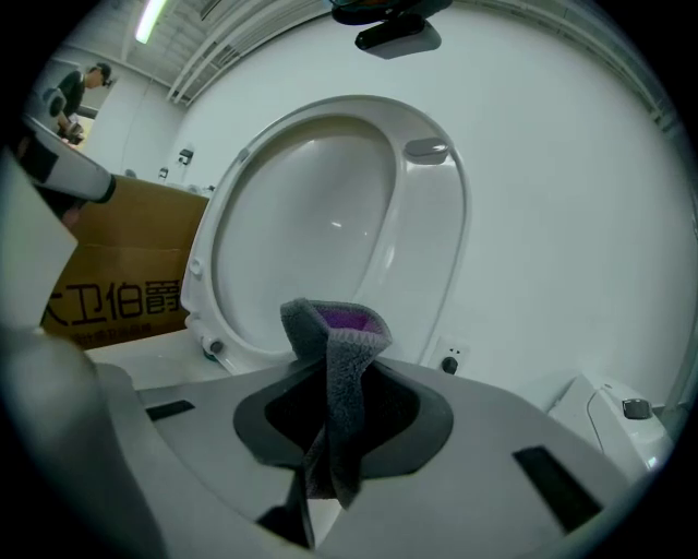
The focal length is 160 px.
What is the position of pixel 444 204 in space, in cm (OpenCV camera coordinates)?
(7.2, -5.3, 10.6)

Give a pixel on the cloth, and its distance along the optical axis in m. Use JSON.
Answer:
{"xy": [333, 371], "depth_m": 0.083}

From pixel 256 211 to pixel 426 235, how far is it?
208 millimetres

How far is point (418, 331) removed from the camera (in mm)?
101

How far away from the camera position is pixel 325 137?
0.170m

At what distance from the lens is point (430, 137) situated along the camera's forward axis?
11.0 centimetres

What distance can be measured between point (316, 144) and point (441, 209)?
0.173 meters

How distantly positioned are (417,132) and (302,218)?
0.142 meters

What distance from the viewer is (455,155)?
104 mm

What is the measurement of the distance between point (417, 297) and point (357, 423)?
94mm

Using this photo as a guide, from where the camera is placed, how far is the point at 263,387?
63 millimetres

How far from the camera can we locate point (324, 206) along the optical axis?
16.0 centimetres

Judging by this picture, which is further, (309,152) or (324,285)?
(309,152)

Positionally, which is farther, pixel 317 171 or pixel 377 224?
pixel 317 171

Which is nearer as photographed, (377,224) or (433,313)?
(433,313)

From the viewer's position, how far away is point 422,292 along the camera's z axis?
4.07 inches

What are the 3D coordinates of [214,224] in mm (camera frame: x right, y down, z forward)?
(-189, -73, 189)

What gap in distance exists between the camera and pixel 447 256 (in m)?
0.101

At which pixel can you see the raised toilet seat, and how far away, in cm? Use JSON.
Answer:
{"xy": [437, 240], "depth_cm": 10.4}
